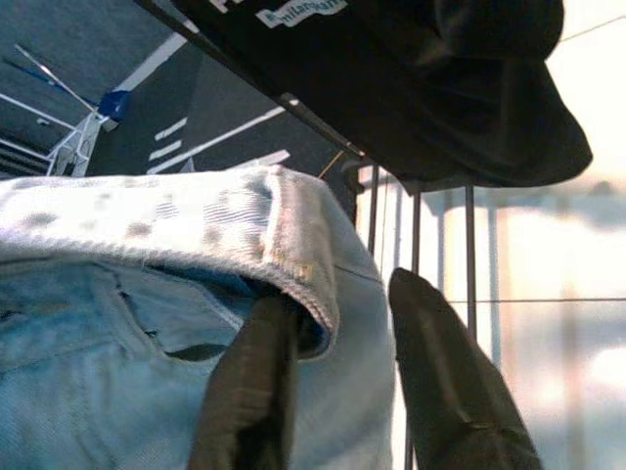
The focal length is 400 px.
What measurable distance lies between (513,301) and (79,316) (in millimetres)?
757

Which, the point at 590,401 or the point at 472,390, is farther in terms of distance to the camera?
the point at 590,401

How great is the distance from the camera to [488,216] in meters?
0.813

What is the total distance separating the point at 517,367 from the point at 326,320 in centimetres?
74.6

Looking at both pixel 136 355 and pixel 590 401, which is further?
pixel 590 401

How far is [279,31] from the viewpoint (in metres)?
0.497

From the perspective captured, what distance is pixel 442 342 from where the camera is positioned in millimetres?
73

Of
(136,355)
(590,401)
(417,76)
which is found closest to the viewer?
(136,355)

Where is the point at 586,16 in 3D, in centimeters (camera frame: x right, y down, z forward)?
(56.1, -45.1, 81.8)

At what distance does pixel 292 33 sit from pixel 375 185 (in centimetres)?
56.3

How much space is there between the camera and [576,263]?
0.694 m

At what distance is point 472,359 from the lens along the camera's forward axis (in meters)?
0.070

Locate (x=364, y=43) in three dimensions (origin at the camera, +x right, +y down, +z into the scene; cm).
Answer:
(5.6, -21.9, 45.5)

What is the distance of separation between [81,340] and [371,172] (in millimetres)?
949

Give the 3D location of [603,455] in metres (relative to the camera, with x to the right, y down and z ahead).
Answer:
(0.433, 0.332, 0.595)

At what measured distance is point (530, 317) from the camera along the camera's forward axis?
0.714 metres

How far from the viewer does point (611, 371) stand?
2.025 ft

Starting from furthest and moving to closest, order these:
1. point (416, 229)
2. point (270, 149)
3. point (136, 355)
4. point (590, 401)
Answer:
point (270, 149) → point (416, 229) → point (590, 401) → point (136, 355)

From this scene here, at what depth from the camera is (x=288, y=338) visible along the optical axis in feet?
0.251

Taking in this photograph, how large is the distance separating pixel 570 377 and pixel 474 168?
1.244 feet

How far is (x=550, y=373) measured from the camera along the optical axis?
670mm

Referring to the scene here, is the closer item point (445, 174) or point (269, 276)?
point (269, 276)
